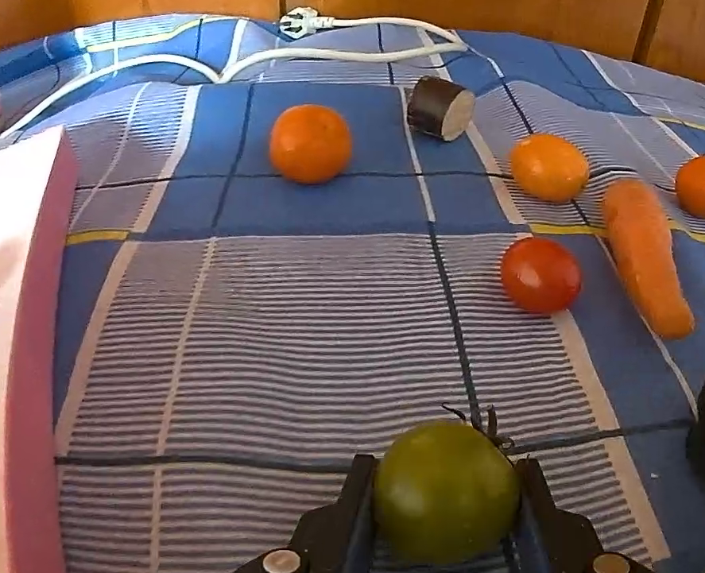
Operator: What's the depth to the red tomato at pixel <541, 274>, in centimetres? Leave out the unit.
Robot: 16.0
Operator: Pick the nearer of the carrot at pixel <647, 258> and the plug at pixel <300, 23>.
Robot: carrot
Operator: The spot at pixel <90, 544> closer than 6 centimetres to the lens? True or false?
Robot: false
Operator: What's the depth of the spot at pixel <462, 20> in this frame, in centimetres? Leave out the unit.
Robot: 43.7
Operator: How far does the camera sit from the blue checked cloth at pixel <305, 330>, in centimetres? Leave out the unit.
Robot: 16.4
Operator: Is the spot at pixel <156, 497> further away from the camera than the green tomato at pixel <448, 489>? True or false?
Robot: true
